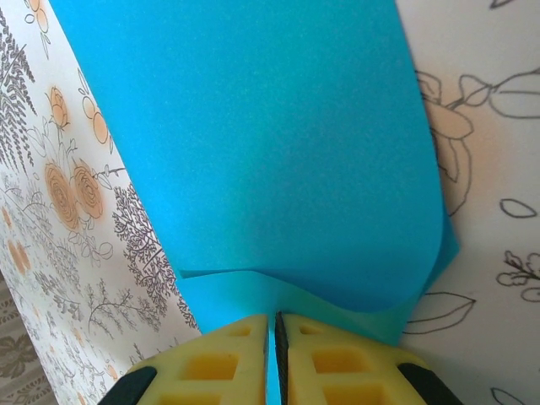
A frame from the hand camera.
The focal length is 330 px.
Depth-wise, which is further back, the surface at (x=96, y=62) or the paper at (x=254, y=143)? Use a full sentence. -> Out of the surface at (x=96, y=62) and the paper at (x=254, y=143), the one further from the camera is the surface at (x=96, y=62).
Is the distance from the camera to the surface at (x=324, y=301) smaller than the distance from the camera to the surface at (x=12, y=156)? Write 1 for yes and 0 for no. -> 1
What's the depth of the surface at (x=347, y=275) in this frame? A rough figure will do. Use a full sentence. -> The camera depth at the surface at (x=347, y=275) is 0.07 m.
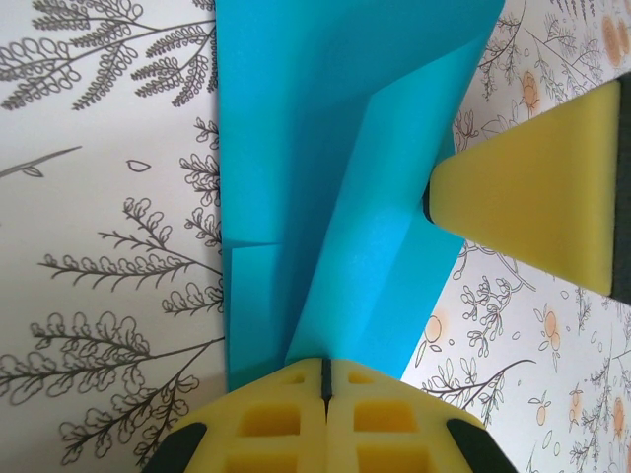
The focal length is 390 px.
What's the depth of the surface at (x=108, y=433) in this frame? A rough figure will do. Use a full sentence. -> The camera depth at the surface at (x=108, y=433) is 0.07 m.
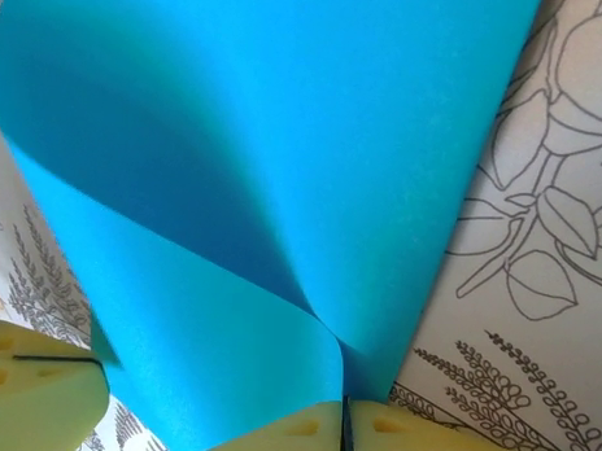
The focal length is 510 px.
What's the depth of the surface at (x=39, y=403) in this frame? A rough figure will do. Use a full sentence. -> The camera depth at the surface at (x=39, y=403) is 0.13 m.
